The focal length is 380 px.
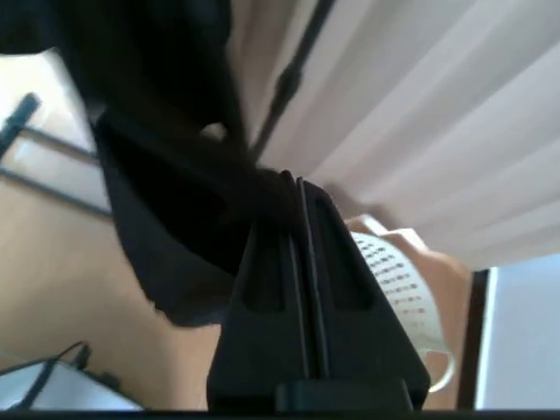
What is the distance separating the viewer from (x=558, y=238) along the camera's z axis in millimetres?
1130

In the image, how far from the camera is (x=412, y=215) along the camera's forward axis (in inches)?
50.93

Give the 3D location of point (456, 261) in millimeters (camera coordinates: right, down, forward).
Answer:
(697, 206, 1515)

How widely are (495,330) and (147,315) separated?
1.18m

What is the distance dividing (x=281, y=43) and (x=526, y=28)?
0.43 metres

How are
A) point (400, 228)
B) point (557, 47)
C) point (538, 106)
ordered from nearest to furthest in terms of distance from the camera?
point (557, 47) < point (538, 106) < point (400, 228)

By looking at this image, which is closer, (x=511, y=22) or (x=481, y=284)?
(x=511, y=22)

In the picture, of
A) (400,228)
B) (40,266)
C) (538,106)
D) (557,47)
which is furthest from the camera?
(400,228)

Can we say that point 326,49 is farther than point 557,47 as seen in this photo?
Yes

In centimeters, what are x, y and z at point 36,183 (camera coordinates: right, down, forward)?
(-79.0, -8.5, 118.5)

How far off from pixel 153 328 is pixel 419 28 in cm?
104.9

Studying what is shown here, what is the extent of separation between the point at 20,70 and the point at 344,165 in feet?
3.87

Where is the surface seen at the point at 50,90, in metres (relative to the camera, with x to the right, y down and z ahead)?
(-0.816, -0.425, 1.299)

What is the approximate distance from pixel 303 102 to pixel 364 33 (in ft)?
0.96

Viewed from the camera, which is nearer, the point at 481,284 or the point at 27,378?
the point at 27,378

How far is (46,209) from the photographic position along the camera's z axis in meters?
1.17

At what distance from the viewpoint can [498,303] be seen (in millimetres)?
1361

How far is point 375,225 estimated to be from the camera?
1.46 metres

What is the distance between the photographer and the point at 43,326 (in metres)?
1.06

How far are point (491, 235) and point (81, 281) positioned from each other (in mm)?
1305

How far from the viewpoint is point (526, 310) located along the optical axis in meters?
1.24

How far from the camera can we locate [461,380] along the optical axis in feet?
4.53

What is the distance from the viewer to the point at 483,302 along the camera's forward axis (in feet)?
4.70
